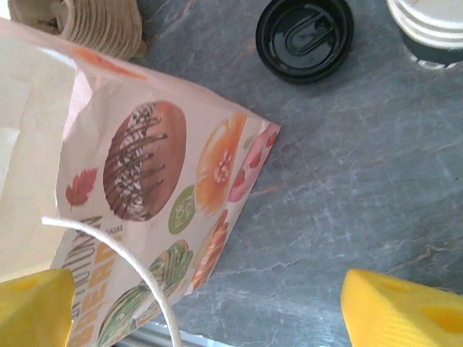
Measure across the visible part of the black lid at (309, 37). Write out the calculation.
Physical span ≈ 9.0 cm
Opposite edges: (272, 0), (338, 66)
Span in the image = √((338 - 272)² + (66 - 0)²) = 93 px
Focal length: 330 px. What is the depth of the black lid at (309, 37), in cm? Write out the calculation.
Distance from the camera = focal length × physical span / span in the image = 330 × 9.0 / 93 = 31.9 cm
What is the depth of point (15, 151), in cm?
24.8
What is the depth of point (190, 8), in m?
0.433
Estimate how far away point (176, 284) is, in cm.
30.6
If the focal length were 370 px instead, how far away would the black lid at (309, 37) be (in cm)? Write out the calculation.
Distance from the camera = focal length × physical span / span in the image = 370 × 9.0 / 93 = 35.8 cm
